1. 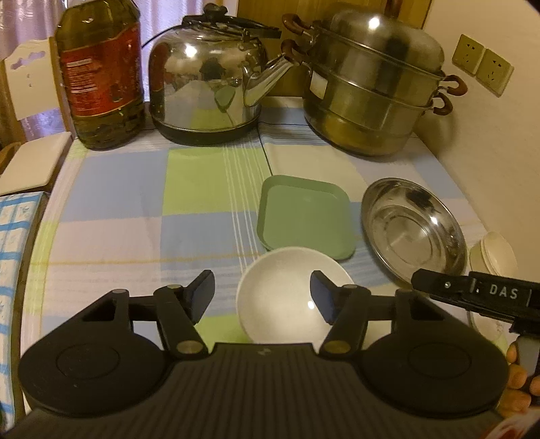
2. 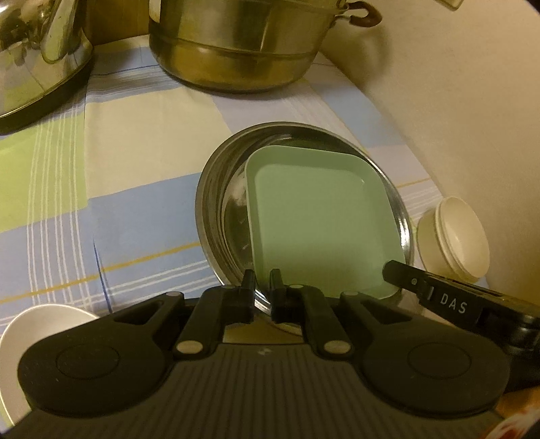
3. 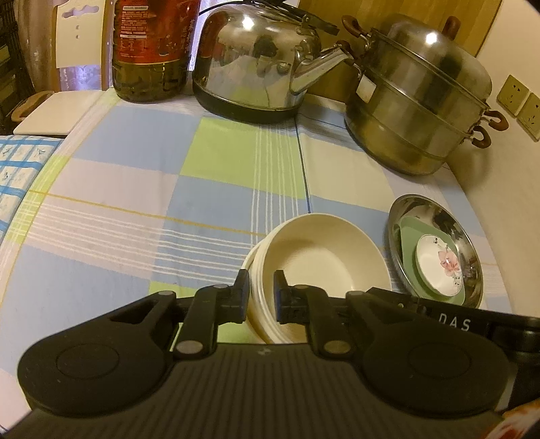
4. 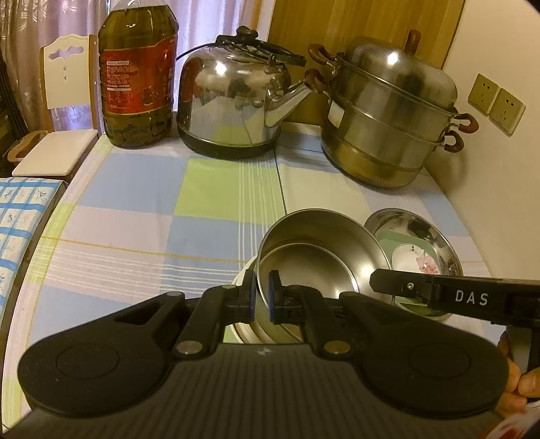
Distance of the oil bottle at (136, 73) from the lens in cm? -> Depth: 34 centimetres.
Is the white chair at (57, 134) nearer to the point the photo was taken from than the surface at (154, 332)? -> no
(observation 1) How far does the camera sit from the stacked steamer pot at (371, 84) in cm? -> Maybe 36 centimetres.
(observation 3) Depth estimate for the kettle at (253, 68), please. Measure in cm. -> 36 centimetres, roughly.
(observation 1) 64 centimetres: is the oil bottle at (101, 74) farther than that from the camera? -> no
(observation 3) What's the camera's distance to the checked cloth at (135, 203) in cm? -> That's 27 centimetres.
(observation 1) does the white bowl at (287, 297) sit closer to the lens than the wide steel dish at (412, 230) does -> yes
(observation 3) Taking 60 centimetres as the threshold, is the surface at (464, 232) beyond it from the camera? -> no
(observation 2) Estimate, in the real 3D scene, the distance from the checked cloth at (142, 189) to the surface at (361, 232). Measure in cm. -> approx 21 centimetres
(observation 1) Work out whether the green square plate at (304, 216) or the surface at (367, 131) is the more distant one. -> the surface at (367, 131)
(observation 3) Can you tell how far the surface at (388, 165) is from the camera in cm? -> Roughly 44 centimetres from the viewpoint.
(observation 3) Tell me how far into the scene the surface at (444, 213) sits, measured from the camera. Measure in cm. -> The camera is 35 centimetres from the surface at (444, 213).
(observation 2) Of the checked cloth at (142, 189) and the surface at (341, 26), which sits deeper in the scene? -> I think the surface at (341, 26).
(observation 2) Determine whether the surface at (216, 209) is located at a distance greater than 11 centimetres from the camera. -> yes
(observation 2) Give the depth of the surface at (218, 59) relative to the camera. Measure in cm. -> The camera is 25 centimetres from the surface at (218, 59).
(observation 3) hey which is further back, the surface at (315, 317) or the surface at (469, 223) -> The surface at (469, 223), I'd say.
